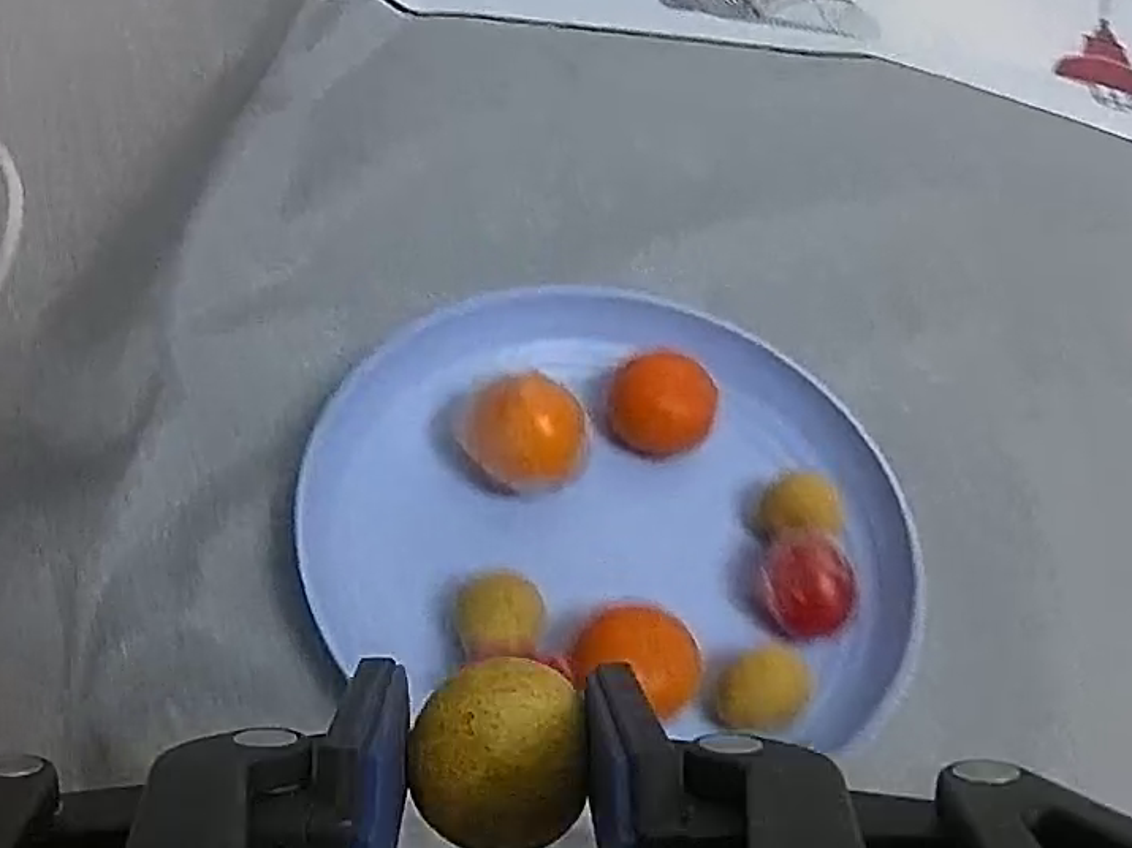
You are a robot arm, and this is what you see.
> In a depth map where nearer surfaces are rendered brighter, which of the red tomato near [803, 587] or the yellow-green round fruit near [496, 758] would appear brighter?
the yellow-green round fruit
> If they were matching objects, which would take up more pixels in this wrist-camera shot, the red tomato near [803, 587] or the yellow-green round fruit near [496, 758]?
the yellow-green round fruit
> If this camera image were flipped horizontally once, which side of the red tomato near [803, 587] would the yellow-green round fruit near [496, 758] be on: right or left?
right
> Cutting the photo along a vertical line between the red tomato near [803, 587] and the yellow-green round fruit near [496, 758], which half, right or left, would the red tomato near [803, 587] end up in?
right
